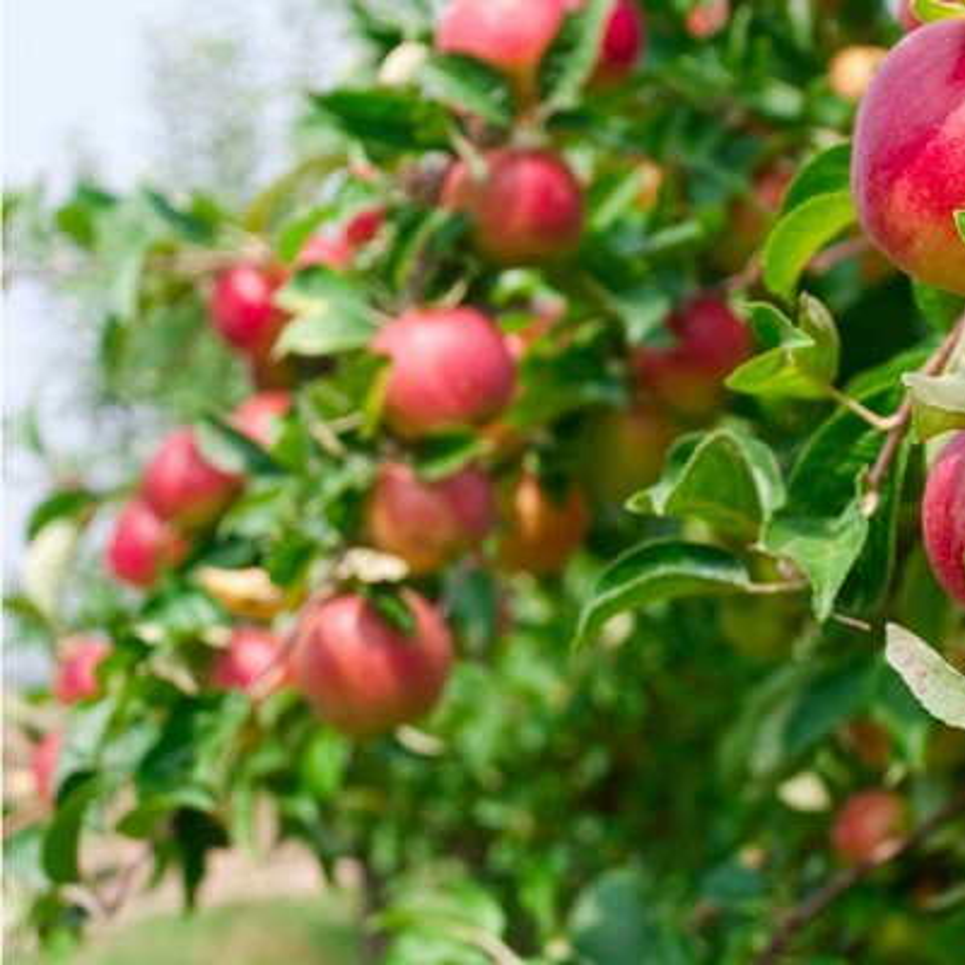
the green leaf @ x=659, y=580 vs point x=915, y=179 nearer camera: point x=915, y=179
range the green leaf @ x=659, y=580 to point x=703, y=486: 0.042m
measured depth of point x=703, y=486: 1.036m
depth reading for point x=879, y=150: 0.890m
depth to point x=930, y=138: 0.872m
